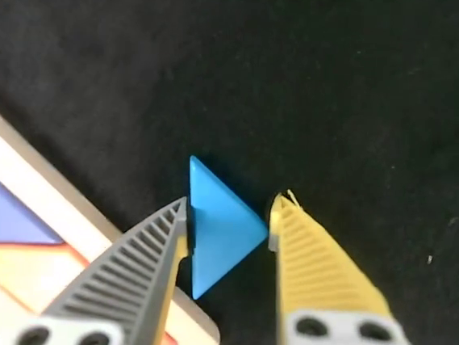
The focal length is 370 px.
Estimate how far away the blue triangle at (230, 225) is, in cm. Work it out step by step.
Physical size: about 2.2 cm
Edges: (192, 227), (265, 225)
Size in pixels = sqrt((265 - 192)^2 + (227 - 225)^2) = 73 px
Distance from the camera = focal length * physical size / size in pixels = 370 * 2.2 / 73 = 11.2 cm
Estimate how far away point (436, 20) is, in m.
0.098
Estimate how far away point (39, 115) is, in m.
0.102
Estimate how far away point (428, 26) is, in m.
0.099
